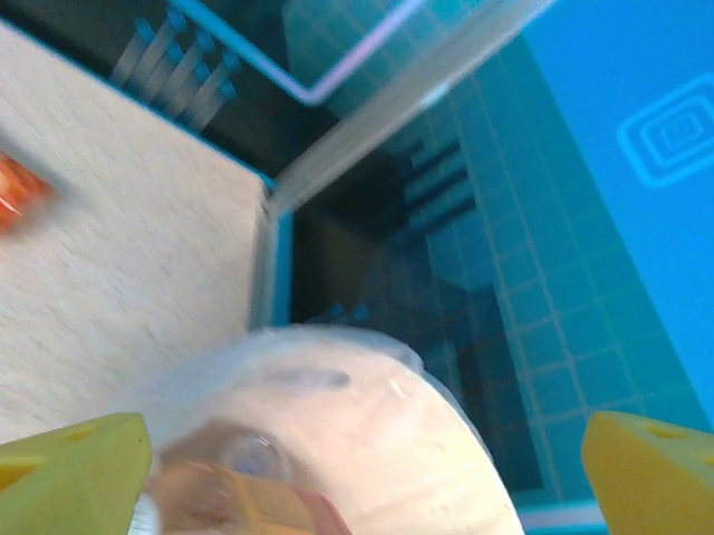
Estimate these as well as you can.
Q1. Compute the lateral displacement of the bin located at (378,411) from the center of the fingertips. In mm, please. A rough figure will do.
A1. I'd say 10 millimetres to the right.

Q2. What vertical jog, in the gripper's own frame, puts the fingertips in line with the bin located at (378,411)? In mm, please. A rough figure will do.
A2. Shift 126 millimetres down.

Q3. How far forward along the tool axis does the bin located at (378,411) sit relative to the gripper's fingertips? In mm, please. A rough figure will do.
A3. Still 137 millimetres.

